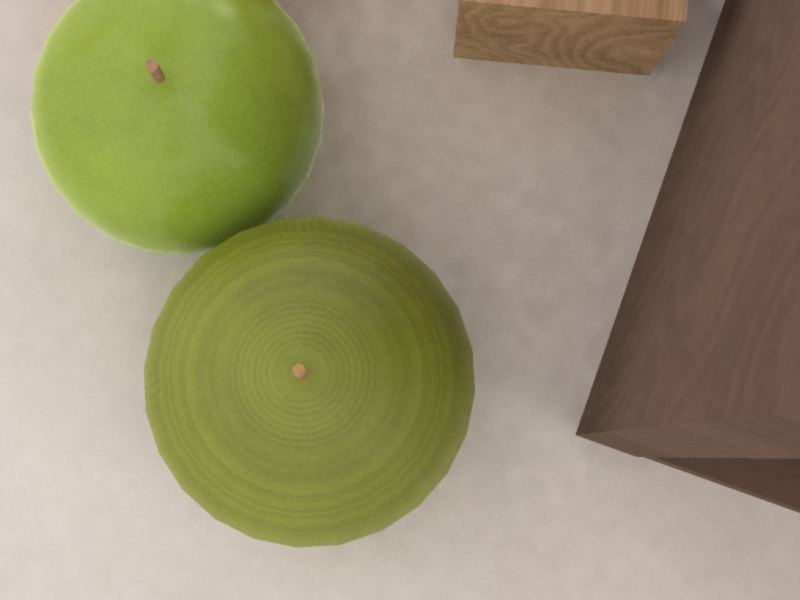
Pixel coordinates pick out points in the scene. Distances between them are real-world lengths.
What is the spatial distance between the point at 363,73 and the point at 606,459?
11.1 cm

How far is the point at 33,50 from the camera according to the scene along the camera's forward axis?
1.259ft

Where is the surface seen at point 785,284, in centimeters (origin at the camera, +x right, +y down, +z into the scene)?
(4.9, -0.2, 19.8)

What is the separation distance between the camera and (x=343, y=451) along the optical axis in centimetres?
31.2

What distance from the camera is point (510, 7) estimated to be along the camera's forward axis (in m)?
0.338

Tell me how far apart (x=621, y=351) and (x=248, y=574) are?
10.4cm

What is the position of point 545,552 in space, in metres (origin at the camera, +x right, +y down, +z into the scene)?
(0.035, 0.060, 0.372)

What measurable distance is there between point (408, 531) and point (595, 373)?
59 millimetres

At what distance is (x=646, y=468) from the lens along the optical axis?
1.229ft

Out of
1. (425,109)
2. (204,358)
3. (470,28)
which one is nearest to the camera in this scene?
(204,358)

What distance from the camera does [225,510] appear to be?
0.325m

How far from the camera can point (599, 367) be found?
37.5 centimetres

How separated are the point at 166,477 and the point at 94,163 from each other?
8.5 cm

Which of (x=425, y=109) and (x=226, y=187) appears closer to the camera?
(x=226, y=187)

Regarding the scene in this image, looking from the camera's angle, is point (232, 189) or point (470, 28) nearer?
point (232, 189)

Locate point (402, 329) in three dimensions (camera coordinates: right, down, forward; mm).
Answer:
(1, 6, 317)

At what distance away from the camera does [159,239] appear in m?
0.340

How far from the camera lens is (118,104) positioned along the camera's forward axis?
0.323m

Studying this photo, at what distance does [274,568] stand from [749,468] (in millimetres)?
114

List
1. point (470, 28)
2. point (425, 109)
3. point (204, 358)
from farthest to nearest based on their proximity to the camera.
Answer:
point (425, 109), point (470, 28), point (204, 358)

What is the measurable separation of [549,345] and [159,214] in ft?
0.337

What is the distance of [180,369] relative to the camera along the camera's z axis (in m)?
0.318

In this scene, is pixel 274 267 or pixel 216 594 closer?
pixel 274 267
